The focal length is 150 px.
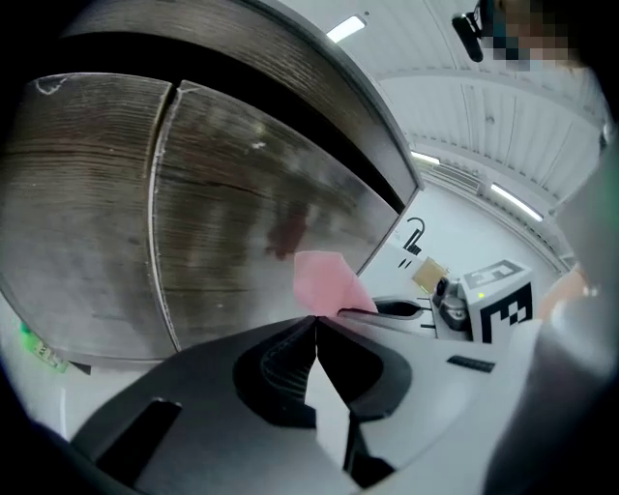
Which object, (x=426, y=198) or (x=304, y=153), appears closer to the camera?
(x=304, y=153)

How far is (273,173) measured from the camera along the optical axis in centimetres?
12.1

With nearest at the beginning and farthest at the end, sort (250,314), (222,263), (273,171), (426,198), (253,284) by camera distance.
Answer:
1. (273,171)
2. (222,263)
3. (253,284)
4. (250,314)
5. (426,198)

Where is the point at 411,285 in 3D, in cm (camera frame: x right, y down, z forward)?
(207.7, 81.7, 265.8)

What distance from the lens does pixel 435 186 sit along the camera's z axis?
128.25 inches

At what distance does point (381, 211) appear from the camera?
24.2 cm

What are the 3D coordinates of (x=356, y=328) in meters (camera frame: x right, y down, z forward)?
(0.028, 0.051, 0.083)

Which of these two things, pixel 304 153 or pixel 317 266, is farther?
pixel 317 266

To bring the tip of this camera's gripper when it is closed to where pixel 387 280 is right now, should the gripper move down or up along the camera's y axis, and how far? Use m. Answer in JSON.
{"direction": "down", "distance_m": 0.275}

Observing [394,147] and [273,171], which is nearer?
[273,171]

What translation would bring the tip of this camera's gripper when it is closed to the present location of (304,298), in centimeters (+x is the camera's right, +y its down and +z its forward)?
(-1.7, 0.9, 6.2)

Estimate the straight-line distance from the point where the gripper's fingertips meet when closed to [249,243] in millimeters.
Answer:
104

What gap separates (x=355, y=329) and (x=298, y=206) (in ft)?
0.42

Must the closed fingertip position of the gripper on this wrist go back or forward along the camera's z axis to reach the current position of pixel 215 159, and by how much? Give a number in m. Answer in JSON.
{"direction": "back", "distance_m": 0.020}

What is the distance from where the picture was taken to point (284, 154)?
0.377ft

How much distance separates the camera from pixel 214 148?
0.09m

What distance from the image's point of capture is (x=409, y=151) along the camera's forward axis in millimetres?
176

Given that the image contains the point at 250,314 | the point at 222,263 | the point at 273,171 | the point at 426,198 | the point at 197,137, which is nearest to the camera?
the point at 197,137

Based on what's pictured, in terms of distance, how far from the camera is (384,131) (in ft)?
0.46

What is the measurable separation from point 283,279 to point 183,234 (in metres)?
0.15

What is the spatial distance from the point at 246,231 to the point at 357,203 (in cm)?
15.1

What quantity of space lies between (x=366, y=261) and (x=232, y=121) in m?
0.34

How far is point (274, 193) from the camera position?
13.3 centimetres

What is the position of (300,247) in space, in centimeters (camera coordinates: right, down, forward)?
(-1.5, 0.2, 19.6)

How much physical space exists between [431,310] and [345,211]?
16.0 centimetres

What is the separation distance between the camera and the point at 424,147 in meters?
2.47

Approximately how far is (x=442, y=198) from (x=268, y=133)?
488.5cm
